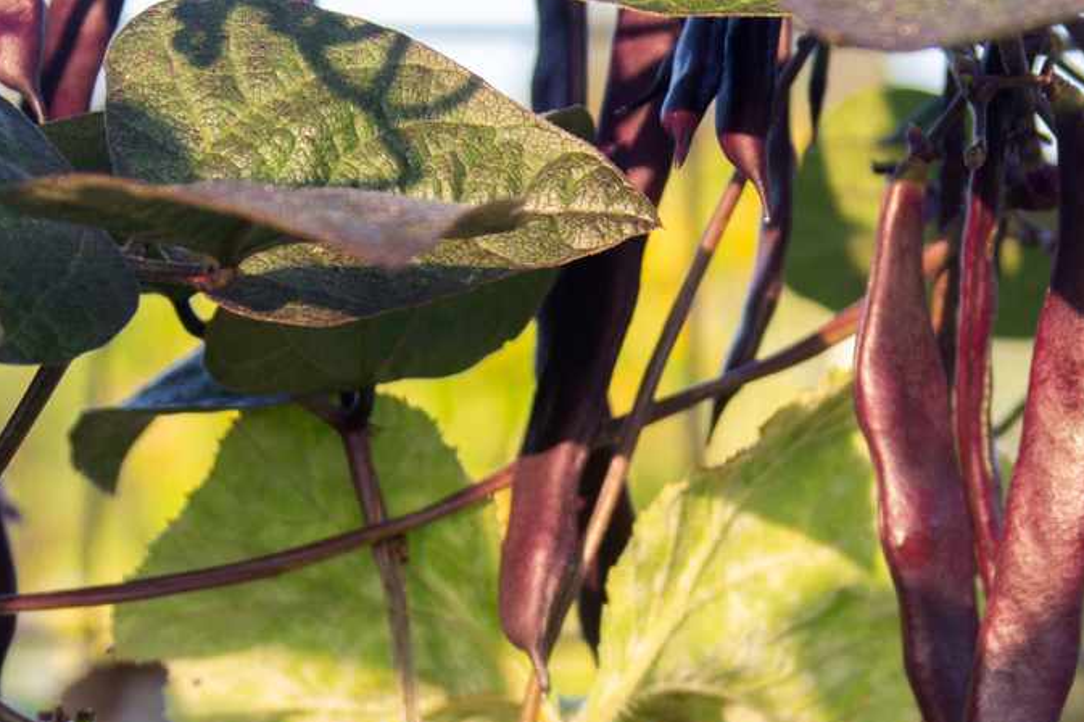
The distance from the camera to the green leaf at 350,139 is 35 cm.
